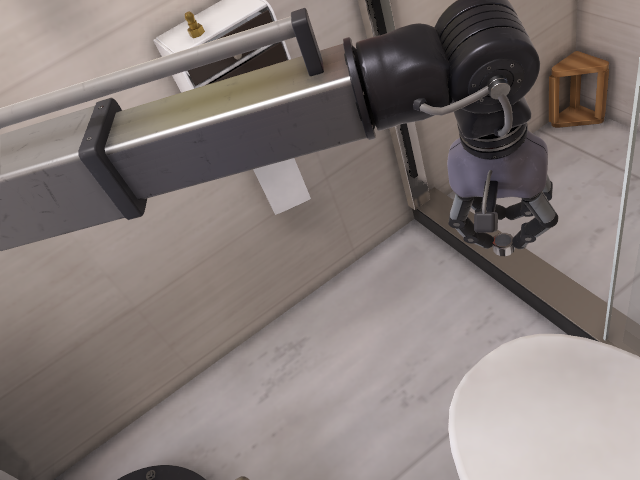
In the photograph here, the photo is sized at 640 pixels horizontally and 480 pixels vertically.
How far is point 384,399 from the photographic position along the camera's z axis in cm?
145.9

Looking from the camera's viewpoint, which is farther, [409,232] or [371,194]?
[409,232]

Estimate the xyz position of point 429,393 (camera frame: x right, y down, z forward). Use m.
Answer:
(0.274, 0.384, 1.435)

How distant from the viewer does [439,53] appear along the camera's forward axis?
43.5 centimetres

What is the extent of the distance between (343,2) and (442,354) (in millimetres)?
900

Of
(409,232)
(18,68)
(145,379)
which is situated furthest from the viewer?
(409,232)

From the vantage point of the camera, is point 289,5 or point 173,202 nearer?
point 289,5

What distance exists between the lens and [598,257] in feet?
5.10

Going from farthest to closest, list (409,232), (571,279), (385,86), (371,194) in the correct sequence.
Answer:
(409,232) > (371,194) > (571,279) > (385,86)

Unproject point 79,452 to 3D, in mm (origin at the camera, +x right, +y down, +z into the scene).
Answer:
(-663, 586, 1580)

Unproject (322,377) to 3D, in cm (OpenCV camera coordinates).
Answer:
(0.7, 37.3, 155.2)

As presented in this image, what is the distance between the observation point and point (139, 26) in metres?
1.09

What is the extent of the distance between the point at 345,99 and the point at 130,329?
117.7cm

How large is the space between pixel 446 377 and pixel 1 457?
1.14 m

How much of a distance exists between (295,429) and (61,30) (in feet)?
3.45

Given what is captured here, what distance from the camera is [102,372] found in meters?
1.48

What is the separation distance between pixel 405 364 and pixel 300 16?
1218 mm

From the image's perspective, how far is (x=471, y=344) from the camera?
149.2cm

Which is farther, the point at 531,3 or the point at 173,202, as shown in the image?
the point at 531,3

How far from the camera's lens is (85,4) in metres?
1.02

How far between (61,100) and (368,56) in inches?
9.59

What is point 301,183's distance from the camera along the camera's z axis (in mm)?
1420

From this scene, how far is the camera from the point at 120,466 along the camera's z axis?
1.55 meters
